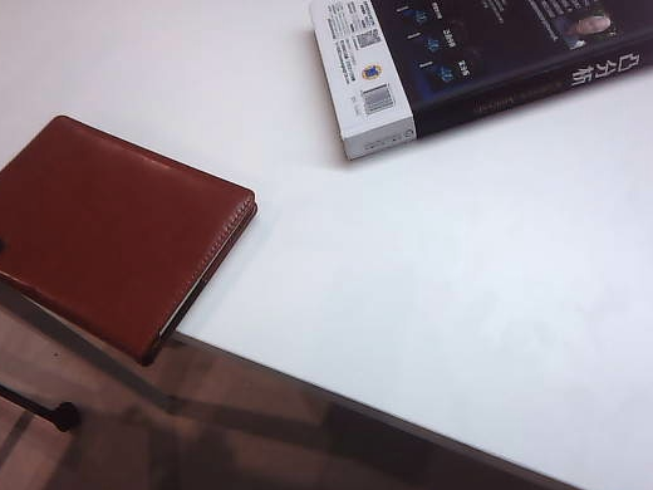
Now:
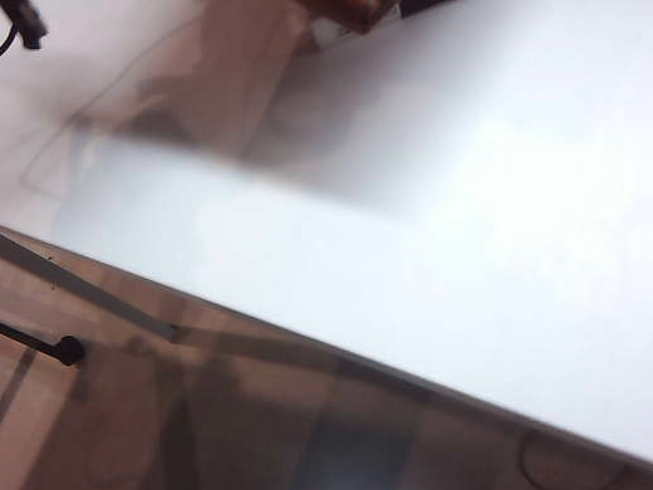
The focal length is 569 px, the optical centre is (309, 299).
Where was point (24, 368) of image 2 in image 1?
[18, 432]
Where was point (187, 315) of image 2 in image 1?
[186, 388]
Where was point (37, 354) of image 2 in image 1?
[33, 419]
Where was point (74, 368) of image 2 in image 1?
[69, 434]
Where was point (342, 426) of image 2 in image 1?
out of view
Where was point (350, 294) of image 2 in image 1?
[367, 356]
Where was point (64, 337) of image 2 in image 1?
[63, 403]
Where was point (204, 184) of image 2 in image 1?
[242, 259]
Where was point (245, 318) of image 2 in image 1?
[274, 373]
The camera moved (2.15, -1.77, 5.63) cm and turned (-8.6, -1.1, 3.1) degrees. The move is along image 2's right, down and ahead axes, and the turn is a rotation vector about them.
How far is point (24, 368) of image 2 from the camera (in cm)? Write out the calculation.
In image 1: (18, 432)
Lens distortion: small
Corrected for the turn = (18, 432) rotated by (8.6, 1.1, -3.1) degrees = (44, 358)
Shift in x = 44 - 24 = 20 px
Pixels from centre = 44 - 309 = -265 px
Depth = (focal length · move right - pixels from centre · move ahead) / shift = (569 · 2.15 - (-265) · 5.63) / 20 = (1223.35 - (-1491.95)) / 20 = 2715.3 / 20 = 135.8 cm
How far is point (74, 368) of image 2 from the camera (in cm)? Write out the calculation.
In image 1: (69, 434)
Lens distortion: small
Corrected for the turn = (69, 434) rotated by (8.6, 1.1, -3.1) degrees = (93, 358)
Shift in x = 93 - 74 = 19 px
Pixels from centre = 93 - 309 = -216 px
Depth = (focal length · move right - pixels from centre · move ahead) / shift = (569 · 2.15 - (-216) · 5.63) / 19 = (1223.35 - (-1216.08)) / 19 = 2439.43 / 19 = 128.4 cm
